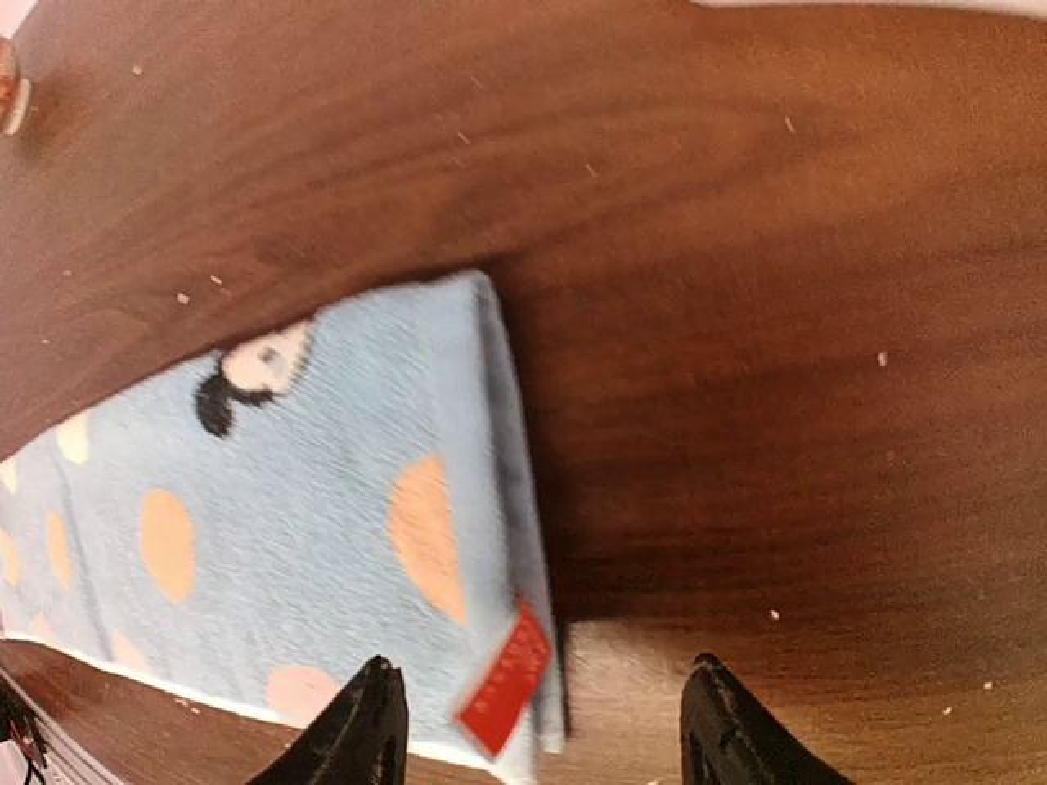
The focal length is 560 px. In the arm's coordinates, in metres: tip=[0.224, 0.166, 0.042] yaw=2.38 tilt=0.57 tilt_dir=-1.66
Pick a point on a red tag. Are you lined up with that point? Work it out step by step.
Red tag: pixel (488, 715)
Where the gripper would land: (594, 620)
Gap right in the image ~ -0.012 m
Gap up in the image ~ -0.010 m
Image right, in the arm's axes = (cos(yaw), sin(yaw)) = (cos(2.38), sin(2.38)) = (-0.724, 0.690)
Image up, in the arm's axes = (-sin(yaw), cos(yaw)) = (-0.690, -0.724)
Move = gap right * image right + gap up * image up = -0.012 * (-0.724, 0.690) + (-0.010) * (-0.690, -0.724) = (0.016, -0.001) m
Target = tip + move = (0.224, 0.166) + (0.016, -0.001) = (0.240, 0.165) m
Length of the move = sqrt(0.016**2 + (-0.001)**2) = 0.016 m
Lined up (within 0.02 m)? 0.016 < 0.02, so yes
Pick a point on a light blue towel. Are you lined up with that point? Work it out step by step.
Light blue towel: pixel (303, 502)
Where the gripper would land: (594, 620)
Gap right in the image ~ -0.079 m
Gap up in the image ~ 0.025 m
Image right, in the arm's axes = (cos(yaw), sin(yaw)) = (cos(2.38), sin(2.38)) = (-0.724, 0.690)
Image up, in the arm's axes = (-sin(yaw), cos(yaw)) = (-0.690, -0.724)
Move = gap right * image right + gap up * image up = -0.079 * (-0.724, 0.690) + 0.025 * (-0.690, -0.724) = (0.040, -0.073) m
Target = tip + move = (0.224, 0.166) + (0.040, -0.073) = (0.264, 0.093) m
Length of the move = sqrt(0.040**2 + (-0.073)**2) = 0.083 m
Lined up (within 0.02 m)? 0.083 >= 0.02, so no
